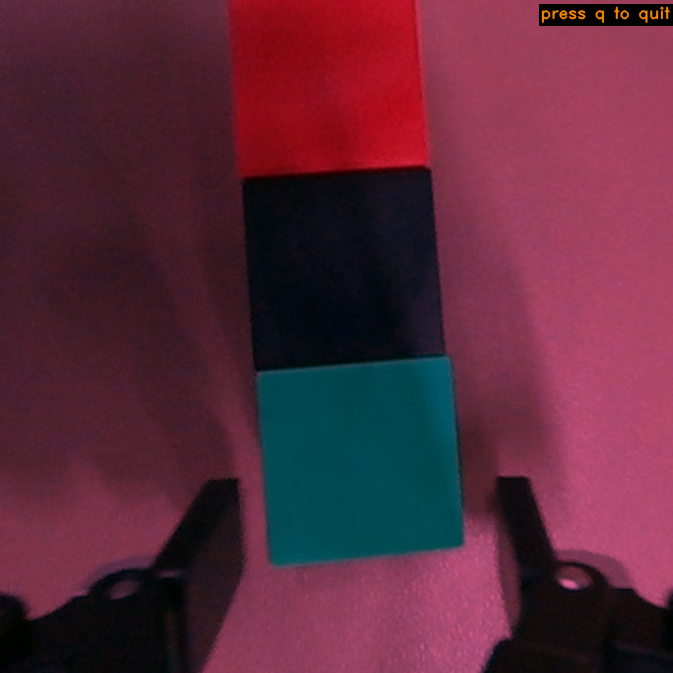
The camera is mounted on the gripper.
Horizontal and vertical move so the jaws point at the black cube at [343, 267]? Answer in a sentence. To center the black cube at [343, 267] on the tool axis, the gripper moves 0.2 centimeters left and 6.0 centimeters up.
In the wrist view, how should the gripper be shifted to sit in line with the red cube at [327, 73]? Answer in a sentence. The lateral and vertical move bringing the gripper in line with the red cube at [327, 73] is 0.5 centimeters left and 9.3 centimeters up.
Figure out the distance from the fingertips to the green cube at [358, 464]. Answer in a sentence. Distance from the claw tips to the green cube at [358, 464] is estimated at 4.6 centimeters.
